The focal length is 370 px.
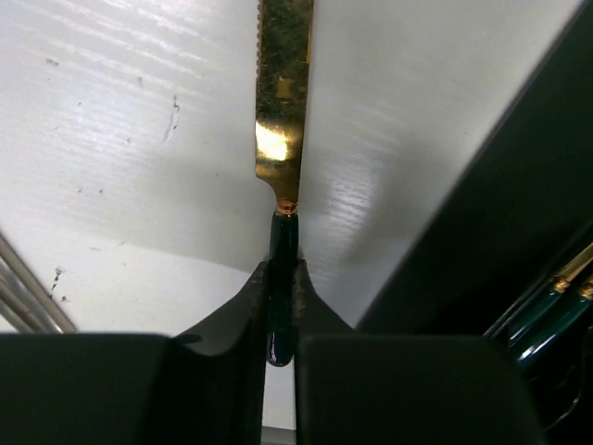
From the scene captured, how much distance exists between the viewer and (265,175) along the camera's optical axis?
12.6 cm

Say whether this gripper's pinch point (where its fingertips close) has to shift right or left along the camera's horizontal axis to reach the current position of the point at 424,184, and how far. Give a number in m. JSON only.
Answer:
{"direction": "right", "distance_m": 0.053}

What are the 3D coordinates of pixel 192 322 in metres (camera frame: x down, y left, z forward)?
(0.043, 0.047, 0.163)

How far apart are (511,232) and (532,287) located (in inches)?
1.27

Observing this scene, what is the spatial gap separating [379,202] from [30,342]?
0.118 meters

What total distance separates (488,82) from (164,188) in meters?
0.113

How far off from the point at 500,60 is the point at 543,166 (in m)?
0.039

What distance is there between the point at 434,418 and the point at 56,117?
0.129 meters

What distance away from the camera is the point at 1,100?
0.354 feet

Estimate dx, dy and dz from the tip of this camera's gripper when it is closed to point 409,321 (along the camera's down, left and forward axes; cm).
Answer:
(2.7, -5.7, 1.5)

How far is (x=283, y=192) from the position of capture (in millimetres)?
130

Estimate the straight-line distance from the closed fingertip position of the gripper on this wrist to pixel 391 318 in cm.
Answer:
5.7

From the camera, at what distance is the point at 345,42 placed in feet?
0.347

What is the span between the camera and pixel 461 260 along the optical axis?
0.145 metres

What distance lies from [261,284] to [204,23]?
78 millimetres

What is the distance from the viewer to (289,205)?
132 millimetres

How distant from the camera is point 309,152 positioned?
0.405 feet

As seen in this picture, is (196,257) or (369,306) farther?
(369,306)

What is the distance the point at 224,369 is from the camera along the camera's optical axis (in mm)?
46

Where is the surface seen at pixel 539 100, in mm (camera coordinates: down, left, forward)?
(-40, -77, 114)

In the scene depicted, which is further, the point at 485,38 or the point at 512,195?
the point at 512,195

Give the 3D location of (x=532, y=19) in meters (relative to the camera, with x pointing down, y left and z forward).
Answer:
(-0.061, -0.069, 0.106)

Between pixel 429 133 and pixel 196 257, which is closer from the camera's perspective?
pixel 429 133

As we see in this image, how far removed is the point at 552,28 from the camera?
0.353 ft

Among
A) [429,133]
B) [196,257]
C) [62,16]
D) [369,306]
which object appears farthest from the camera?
[369,306]

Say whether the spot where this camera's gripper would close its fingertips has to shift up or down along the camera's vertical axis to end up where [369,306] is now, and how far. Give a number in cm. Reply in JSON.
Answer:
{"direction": "down", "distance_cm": 2.0}

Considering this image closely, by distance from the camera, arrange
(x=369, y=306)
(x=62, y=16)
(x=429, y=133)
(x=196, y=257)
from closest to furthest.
(x=62, y=16) < (x=429, y=133) < (x=196, y=257) < (x=369, y=306)
